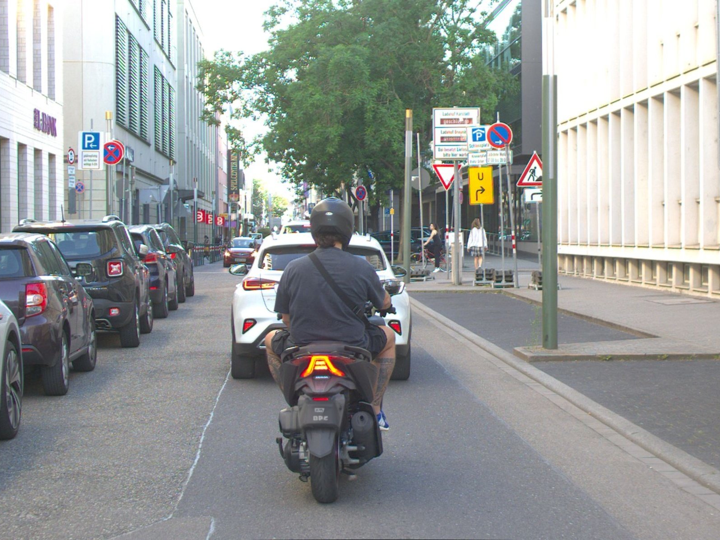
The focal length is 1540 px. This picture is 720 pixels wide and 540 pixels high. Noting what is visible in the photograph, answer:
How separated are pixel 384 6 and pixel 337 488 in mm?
49443

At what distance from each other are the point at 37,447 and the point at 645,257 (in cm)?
2340

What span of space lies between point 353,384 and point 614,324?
50.1 feet

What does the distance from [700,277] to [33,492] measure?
22.2m

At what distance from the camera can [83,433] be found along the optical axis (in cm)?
1167

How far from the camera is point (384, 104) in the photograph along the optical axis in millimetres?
54741

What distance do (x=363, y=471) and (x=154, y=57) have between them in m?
62.0

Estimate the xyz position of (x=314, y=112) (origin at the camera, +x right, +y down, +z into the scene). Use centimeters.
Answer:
(-161, -557, 5473)

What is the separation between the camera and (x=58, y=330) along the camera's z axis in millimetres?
13844

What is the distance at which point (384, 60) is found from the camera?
60609 mm

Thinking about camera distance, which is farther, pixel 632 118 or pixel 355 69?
pixel 355 69

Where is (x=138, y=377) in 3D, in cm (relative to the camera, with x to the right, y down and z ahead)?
(-230, 111, 1603)

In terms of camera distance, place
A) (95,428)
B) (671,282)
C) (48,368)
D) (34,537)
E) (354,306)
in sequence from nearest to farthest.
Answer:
(34,537) < (354,306) < (95,428) < (48,368) < (671,282)

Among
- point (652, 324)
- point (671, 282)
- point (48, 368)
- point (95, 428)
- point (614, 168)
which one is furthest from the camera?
point (614, 168)

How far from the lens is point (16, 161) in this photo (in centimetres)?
3608

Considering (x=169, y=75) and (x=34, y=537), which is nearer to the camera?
(x=34, y=537)

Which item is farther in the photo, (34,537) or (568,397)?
(568,397)

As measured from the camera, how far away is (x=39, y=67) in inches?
1513

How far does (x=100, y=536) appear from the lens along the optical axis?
7765 millimetres

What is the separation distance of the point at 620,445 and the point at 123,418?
4.01 metres

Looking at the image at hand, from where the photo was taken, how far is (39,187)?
3849 centimetres

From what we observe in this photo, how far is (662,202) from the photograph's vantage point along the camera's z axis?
3228 cm

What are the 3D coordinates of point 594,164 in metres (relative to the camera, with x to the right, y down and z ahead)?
(5.89, -2.64, 38.74)
